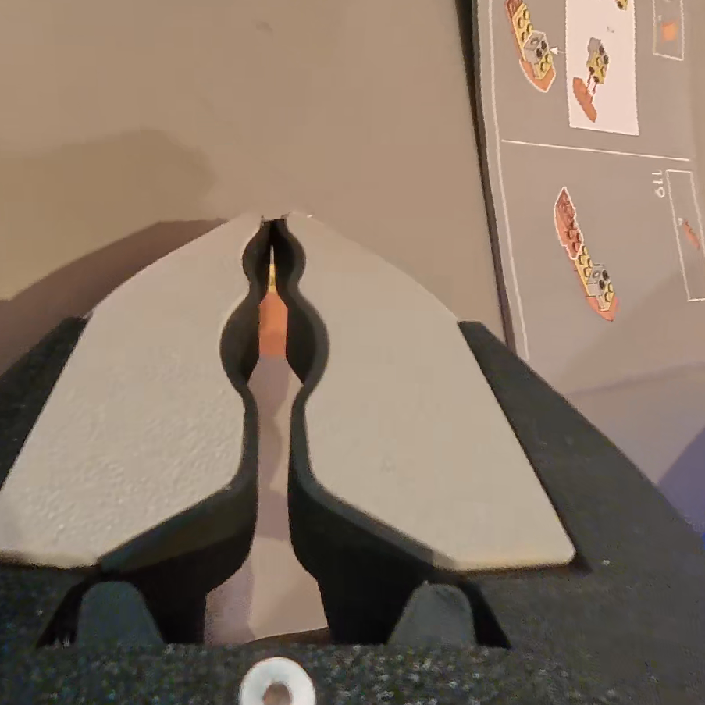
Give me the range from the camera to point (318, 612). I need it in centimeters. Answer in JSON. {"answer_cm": 17.2}
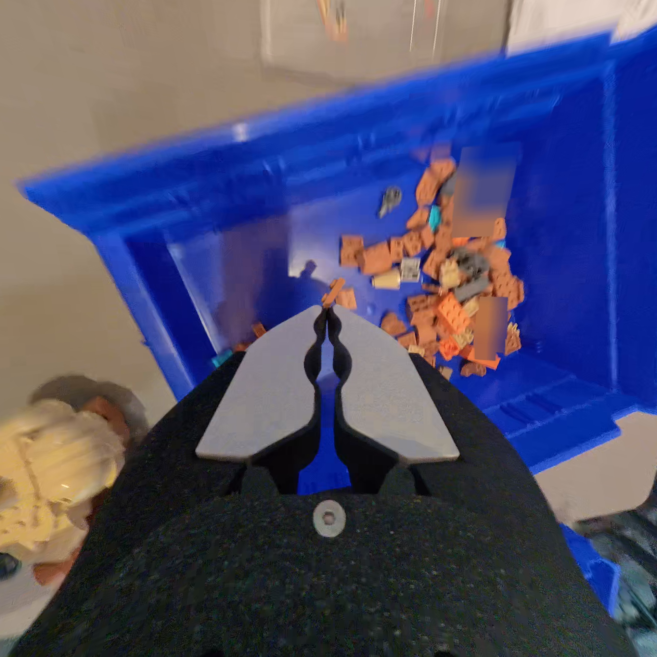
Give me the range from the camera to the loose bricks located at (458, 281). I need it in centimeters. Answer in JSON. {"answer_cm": 22.2}
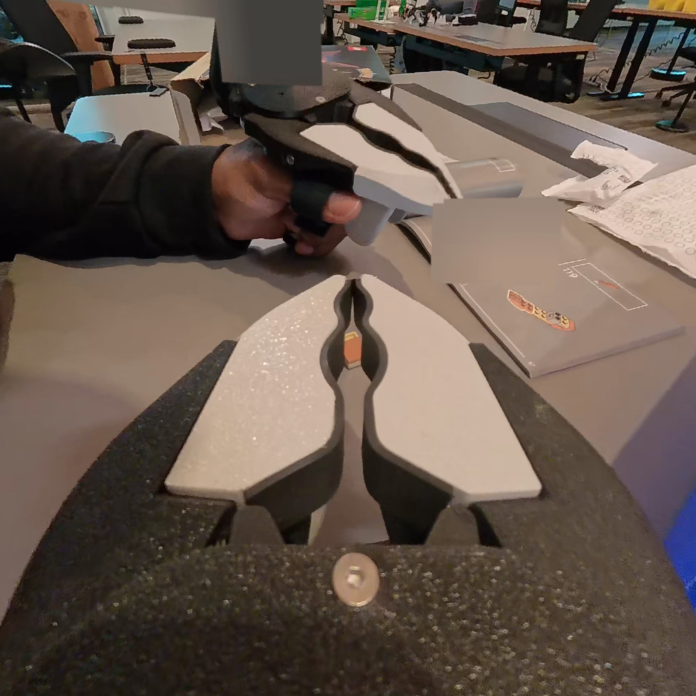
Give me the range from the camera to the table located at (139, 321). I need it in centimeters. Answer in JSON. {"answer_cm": 26.2}
